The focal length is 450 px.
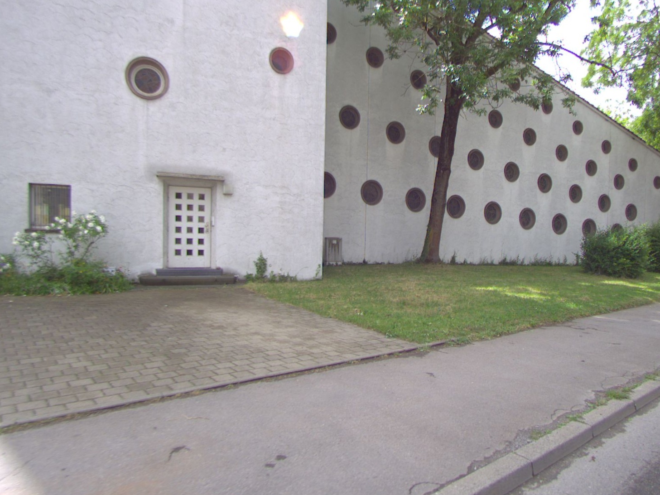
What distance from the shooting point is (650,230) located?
18917 millimetres

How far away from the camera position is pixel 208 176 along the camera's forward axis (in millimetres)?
11436

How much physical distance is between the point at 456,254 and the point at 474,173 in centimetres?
354

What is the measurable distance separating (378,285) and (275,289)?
2.59 m

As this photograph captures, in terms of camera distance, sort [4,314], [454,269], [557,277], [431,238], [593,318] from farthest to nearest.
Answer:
[431,238], [454,269], [557,277], [593,318], [4,314]

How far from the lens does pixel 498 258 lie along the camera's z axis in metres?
20.2

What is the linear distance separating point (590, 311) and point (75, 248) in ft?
37.8

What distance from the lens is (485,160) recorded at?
64.8ft

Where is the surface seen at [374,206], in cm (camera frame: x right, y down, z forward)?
(182, -158, 1810)

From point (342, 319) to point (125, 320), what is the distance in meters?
3.30

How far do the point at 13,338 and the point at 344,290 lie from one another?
649 cm

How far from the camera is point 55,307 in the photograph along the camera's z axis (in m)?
7.81

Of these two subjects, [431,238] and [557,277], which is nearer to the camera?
[557,277]

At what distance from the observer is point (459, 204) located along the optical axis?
19.6 meters

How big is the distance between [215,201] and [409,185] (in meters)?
9.26

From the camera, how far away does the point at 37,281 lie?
9.42 meters

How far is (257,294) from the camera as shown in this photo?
9918 mm

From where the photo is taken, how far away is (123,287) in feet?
33.7

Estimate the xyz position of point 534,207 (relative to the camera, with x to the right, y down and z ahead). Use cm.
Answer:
(962, -182, 2066)

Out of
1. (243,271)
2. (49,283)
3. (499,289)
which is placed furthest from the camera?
(243,271)

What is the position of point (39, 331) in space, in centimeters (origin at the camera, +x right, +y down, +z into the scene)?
(-376, 105, 606)

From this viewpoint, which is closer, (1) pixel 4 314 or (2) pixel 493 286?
(1) pixel 4 314

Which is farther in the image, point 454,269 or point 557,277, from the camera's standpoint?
point 454,269
